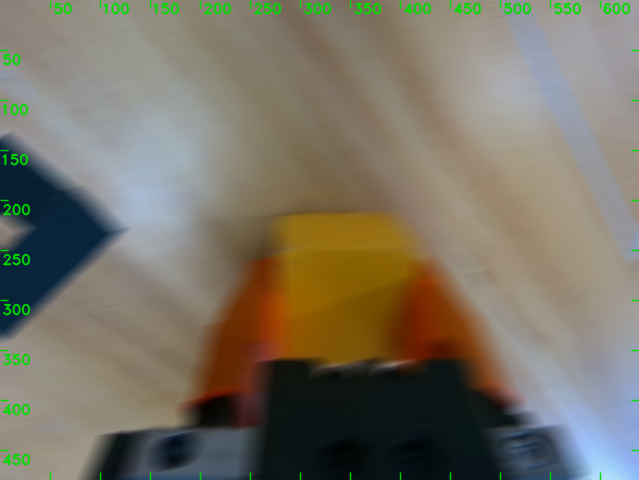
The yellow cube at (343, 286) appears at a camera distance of 12 centimetres.
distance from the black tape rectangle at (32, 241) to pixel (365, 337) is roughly 11 centimetres
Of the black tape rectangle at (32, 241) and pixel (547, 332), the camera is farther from pixel (547, 332).
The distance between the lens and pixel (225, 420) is 8 centimetres.
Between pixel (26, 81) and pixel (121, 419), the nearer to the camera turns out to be pixel (26, 81).
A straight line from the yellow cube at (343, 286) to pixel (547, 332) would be 13 centimetres long.
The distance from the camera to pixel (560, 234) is 18 centimetres.
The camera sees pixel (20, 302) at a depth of 14 centimetres.
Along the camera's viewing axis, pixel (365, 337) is 13 centimetres out.
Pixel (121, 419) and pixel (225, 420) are 10 centimetres apart.
